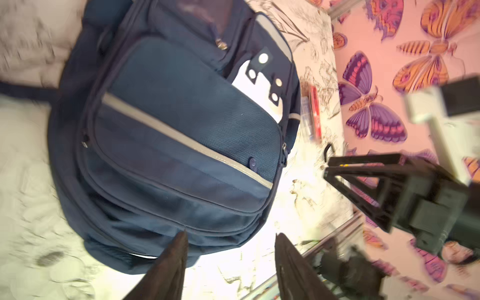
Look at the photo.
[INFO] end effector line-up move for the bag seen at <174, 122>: Left: 64 millimetres; up: 23 millimetres.
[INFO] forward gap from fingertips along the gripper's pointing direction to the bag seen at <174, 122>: 127 millimetres.
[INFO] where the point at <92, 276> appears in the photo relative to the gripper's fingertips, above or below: Below.
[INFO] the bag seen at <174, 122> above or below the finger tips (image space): Above.
